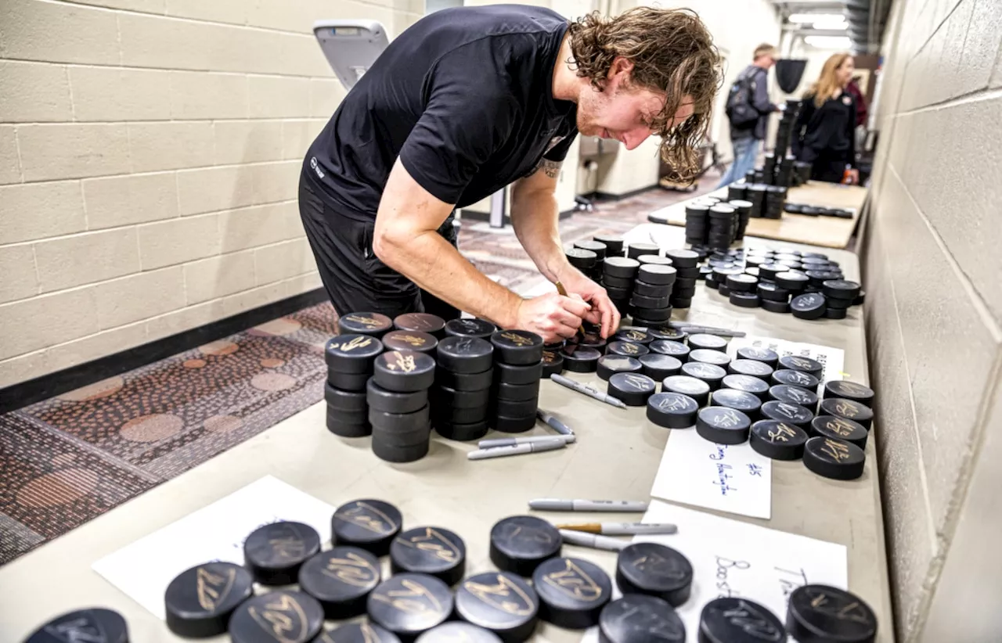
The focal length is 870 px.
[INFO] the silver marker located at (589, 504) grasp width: 1.0 cm
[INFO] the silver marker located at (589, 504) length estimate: 12.0 cm
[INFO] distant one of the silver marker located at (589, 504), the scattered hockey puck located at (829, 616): the silver marker
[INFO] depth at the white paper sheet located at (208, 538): 83.6 cm
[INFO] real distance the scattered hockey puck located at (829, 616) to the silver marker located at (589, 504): 24.8 cm
